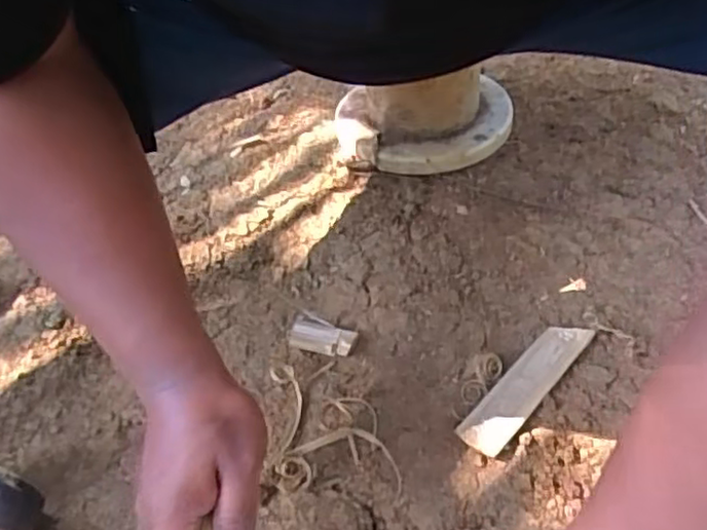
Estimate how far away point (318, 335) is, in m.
0.59
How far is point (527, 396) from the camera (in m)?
0.55
